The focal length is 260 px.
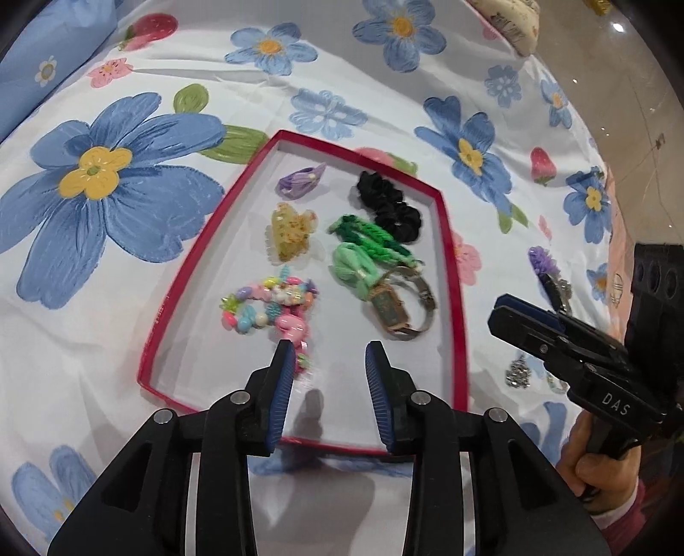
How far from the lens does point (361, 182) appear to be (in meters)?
0.256

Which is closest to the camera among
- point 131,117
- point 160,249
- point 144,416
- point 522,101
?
point 144,416

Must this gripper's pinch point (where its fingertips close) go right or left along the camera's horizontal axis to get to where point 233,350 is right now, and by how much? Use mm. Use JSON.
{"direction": "left", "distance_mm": 60}

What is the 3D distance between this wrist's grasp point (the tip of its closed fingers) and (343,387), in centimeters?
5.1

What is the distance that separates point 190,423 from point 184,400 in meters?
0.074

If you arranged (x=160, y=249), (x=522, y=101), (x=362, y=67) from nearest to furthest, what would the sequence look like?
(x=160, y=249)
(x=362, y=67)
(x=522, y=101)

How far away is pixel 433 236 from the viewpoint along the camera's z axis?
0.278 metres

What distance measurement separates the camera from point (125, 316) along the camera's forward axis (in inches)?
5.11

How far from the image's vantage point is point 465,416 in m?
0.070

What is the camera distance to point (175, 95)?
8.98 inches

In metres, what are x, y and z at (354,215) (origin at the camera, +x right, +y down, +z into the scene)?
(0.022, -0.060, 0.235)

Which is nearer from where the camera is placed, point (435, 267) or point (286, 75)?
point (435, 267)

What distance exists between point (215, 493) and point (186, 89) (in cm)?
39.2

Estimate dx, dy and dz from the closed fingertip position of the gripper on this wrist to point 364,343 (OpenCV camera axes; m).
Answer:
(0.025, 0.010, 0.057)

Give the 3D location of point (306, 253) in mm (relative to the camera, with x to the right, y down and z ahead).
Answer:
(-19, -23, 215)

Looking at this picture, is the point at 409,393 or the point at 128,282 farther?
the point at 128,282

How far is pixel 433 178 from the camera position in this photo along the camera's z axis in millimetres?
335

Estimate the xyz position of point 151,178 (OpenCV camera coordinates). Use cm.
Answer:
(-15.6, -9.0, 18.0)

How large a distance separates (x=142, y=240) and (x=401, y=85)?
0.465 meters

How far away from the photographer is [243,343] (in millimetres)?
159

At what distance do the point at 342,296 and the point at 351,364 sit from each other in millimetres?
54

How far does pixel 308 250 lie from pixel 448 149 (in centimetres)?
36.9

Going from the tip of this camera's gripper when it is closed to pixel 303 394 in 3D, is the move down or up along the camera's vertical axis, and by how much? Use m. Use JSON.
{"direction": "down", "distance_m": 0.037}

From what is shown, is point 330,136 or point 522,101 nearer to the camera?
point 330,136

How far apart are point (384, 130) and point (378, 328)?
0.990 ft

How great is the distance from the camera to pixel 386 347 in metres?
0.191

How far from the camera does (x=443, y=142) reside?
40.6 cm
